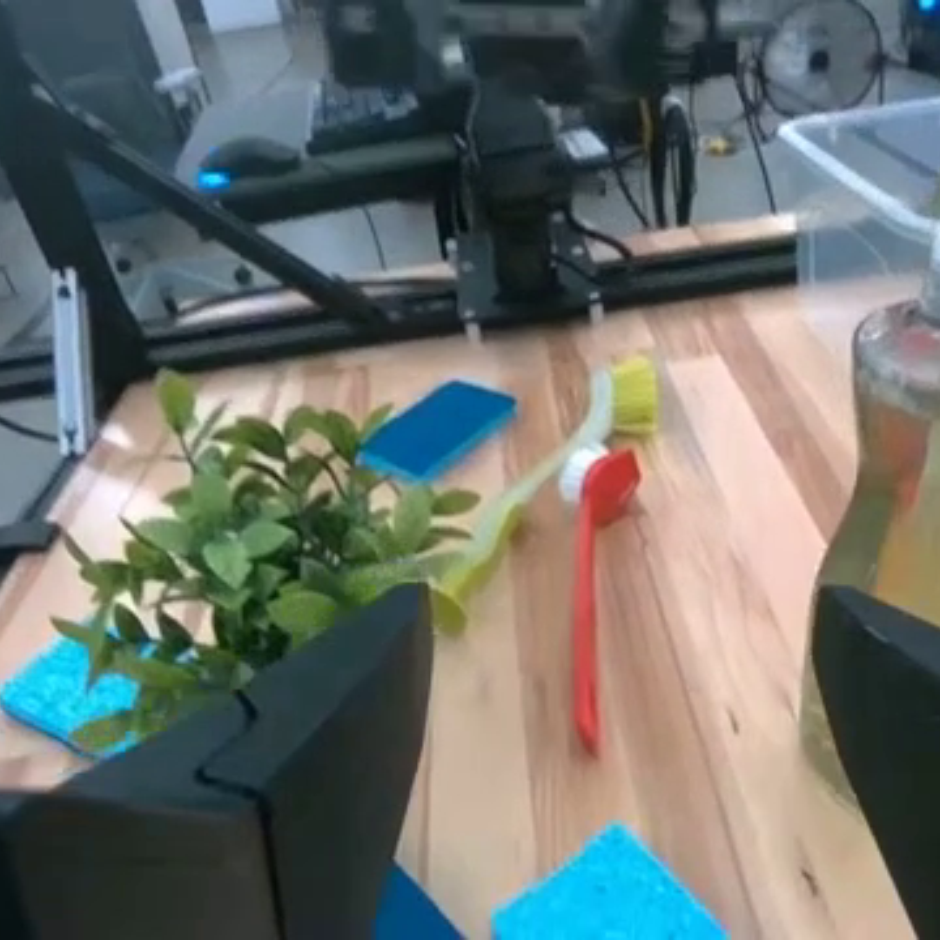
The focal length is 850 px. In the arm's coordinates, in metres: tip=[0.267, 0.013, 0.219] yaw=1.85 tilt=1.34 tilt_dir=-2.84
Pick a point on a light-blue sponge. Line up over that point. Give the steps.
Light-blue sponge: pixel (609, 896)
Spot straight below the gripper: below the image
Error right in the image ≈ -0.010 m
Error up in the image ≈ 0.087 m
Image right, in the arm's axes = (cos(yaw), sin(yaw)) = (cos(1.85), sin(1.85)) = (-0.276, 0.961)
Image up, in the arm's axes = (-sin(yaw), cos(yaw)) = (-0.961, -0.276)
Move = error right × image right + error up × image up = -0.010 × (-0.276, 0.961) + 0.087 × (-0.961, -0.276) = (-0.081, -0.034) m
New position = tip + move = (0.267, 0.013) + (-0.081, -0.034) = (0.186, -0.021) m
Length of the move = √((-0.081)² + (-0.034)²) = 0.088 m
Lined up already (within 0.02 m)? 0.088 ≥ 0.02, so no
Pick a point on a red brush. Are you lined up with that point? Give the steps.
Red brush: pixel (599, 473)
Spot straight below the gripper: below the image
Error right in the image ≈ 0.000 m
Error up in the image ≈ 0.338 m
Image right, in the arm's axes = (cos(yaw), sin(yaw)) = (cos(1.85), sin(1.85)) = (-0.276, 0.961)
Image up, in the arm's axes = (-sin(yaw), cos(yaw)) = (-0.961, -0.276)
Move = error right × image right + error up × image up = 0.000 × (-0.276, 0.961) + 0.338 × (-0.961, -0.276) = (-0.325, -0.093) m
New position = tip + move = (0.267, 0.013) + (-0.325, -0.093) = (-0.058, -0.080) m
Length of the move = √((-0.325)² + (-0.093)²) = 0.338 m
Lined up (within 0.02 m)? 0.338 ≥ 0.02, so no
